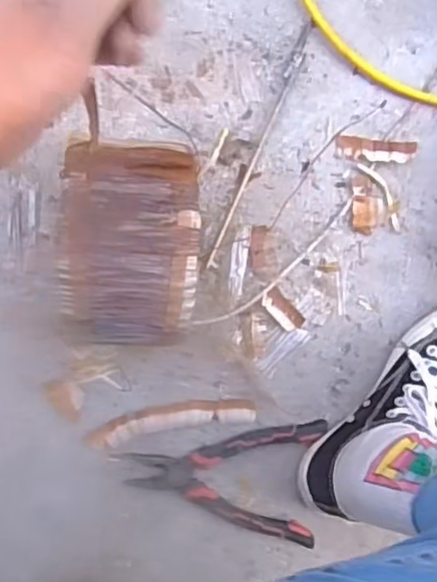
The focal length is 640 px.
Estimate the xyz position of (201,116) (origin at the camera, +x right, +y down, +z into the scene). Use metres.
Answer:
(-0.016, -0.164, 0.617)

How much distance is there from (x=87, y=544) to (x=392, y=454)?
0.301 metres

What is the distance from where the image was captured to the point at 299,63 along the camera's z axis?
622 mm

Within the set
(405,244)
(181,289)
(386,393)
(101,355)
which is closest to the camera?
(181,289)

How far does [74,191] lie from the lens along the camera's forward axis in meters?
0.445

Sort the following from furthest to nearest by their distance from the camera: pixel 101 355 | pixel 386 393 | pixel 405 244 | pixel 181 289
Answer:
pixel 405 244
pixel 386 393
pixel 101 355
pixel 181 289

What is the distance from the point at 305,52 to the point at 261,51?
42 mm

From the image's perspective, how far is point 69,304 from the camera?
46.4 cm

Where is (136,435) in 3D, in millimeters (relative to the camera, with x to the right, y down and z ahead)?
(-78, 138, 602)

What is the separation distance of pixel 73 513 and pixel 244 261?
0.959 feet

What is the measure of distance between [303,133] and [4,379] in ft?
1.211

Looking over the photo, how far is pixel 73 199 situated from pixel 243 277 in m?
0.218

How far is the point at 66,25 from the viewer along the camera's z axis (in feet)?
0.913

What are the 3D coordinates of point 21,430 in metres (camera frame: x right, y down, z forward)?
(-0.188, 0.134, 0.605)

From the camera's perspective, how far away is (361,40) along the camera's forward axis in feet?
2.065

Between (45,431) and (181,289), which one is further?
(45,431)

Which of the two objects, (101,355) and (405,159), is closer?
(101,355)

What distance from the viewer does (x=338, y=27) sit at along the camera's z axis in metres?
0.624

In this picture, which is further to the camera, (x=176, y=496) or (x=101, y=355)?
(x=176, y=496)

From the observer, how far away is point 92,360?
521mm

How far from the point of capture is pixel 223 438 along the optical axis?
1.997 ft

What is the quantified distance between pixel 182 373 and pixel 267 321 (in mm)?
96

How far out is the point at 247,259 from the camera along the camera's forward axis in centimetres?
61.7
